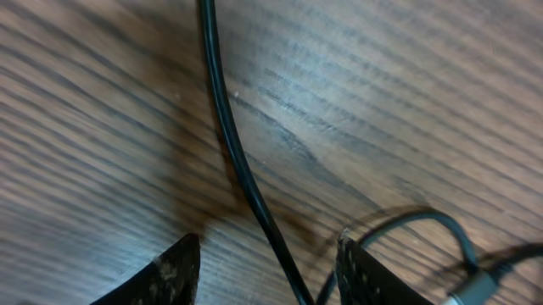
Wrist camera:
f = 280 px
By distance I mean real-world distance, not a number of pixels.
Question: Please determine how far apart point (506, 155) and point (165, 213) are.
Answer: approx 5.7 in

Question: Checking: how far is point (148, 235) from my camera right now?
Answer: Estimated at 3.9 in.

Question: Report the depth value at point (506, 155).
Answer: Roughly 4.8 in.

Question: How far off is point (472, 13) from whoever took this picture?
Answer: The camera is 4.1 in from point (472, 13).

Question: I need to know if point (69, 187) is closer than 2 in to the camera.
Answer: nope

